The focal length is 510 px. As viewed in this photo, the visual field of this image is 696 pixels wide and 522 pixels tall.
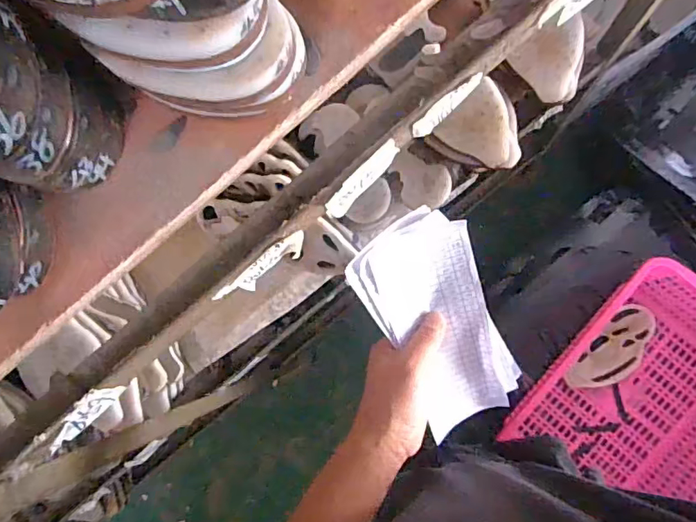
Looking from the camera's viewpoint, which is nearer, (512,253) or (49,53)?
(49,53)

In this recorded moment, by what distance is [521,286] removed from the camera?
4.014 feet

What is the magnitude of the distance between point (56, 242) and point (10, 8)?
17.3 centimetres

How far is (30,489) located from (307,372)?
3.585 ft

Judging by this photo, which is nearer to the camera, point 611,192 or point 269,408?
point 611,192

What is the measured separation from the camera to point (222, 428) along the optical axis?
5.007 feet

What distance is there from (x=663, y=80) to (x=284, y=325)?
0.994 meters

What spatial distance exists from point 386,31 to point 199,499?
1537 mm

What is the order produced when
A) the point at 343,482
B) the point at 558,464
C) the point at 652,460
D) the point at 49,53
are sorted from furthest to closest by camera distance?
the point at 652,460 → the point at 558,464 → the point at 343,482 → the point at 49,53

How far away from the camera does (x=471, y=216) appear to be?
123.1 centimetres

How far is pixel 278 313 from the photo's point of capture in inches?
33.22

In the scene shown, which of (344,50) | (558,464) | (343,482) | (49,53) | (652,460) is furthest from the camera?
(652,460)

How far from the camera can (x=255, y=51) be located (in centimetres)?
30.9

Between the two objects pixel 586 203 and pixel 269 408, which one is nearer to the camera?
pixel 586 203

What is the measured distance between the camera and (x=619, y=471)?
1096mm

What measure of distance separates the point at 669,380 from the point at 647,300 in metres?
0.187

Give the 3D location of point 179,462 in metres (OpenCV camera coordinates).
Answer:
(-0.500, 0.597, 1.511)

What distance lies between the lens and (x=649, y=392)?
3.596ft

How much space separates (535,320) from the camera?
121.6 centimetres

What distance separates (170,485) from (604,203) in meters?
1.406

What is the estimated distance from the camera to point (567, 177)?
1189 millimetres

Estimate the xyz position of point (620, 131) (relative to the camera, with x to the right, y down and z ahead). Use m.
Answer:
(0.612, -0.291, 1.145)

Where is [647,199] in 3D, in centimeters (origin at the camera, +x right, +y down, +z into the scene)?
(67.1, -13.7, 114.6)
